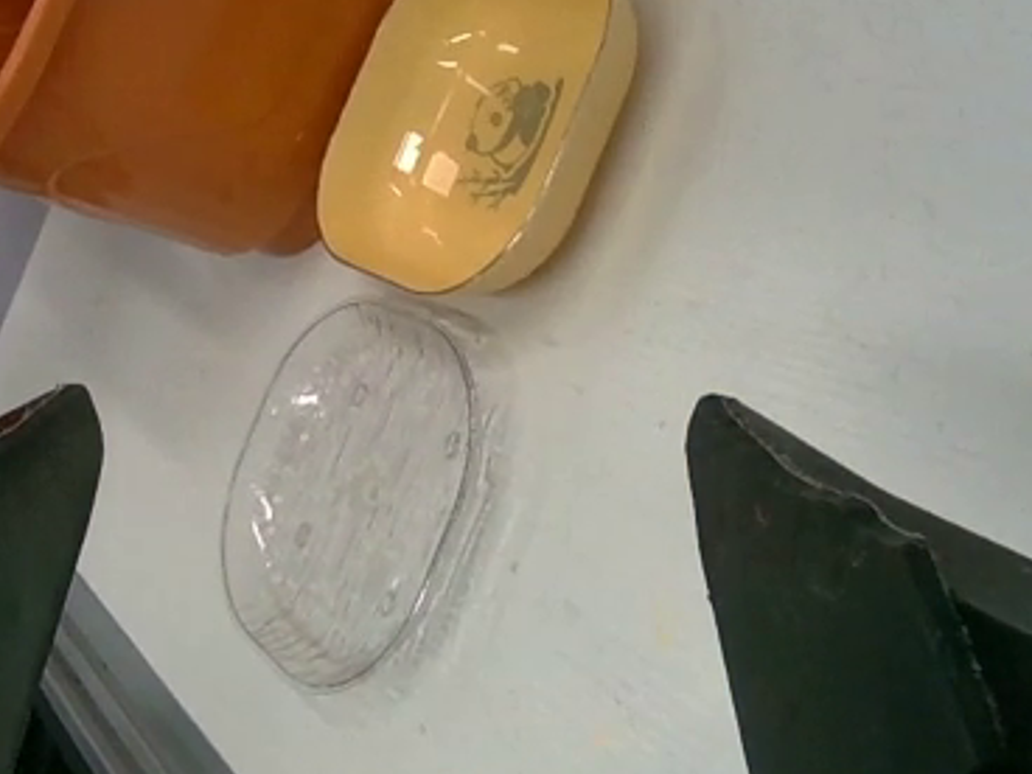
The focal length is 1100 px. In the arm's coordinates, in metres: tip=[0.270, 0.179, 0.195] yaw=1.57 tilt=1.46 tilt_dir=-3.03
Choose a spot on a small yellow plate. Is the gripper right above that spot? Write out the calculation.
Small yellow plate: pixel (489, 91)
Going straight down, the gripper lands at: (970, 630)
Offset right in the image ≈ -0.138 m
Offset up in the image ≈ 0.242 m
Image right, in the arm's axes = (cos(yaw), sin(yaw)) = (cos(1.57), sin(1.57)) = (0.001, 1.000)
Image up, in the arm's axes = (-sin(yaw), cos(yaw)) = (-1.000, 0.001)
Move = offset right * image right + offset up * image up = -0.138 * (0.001, 1.000) + 0.242 * (-1.000, 0.001) = (-0.242, -0.138) m
Goal = tip + move = (0.270, 0.179) + (-0.242, -0.138) = (0.028, 0.041) m
Length of the move = sqrt((-0.242)^2 + (-0.138)^2) = 0.279 m
Lined up (within 0.02 m)? 0.279 >= 0.02, so no
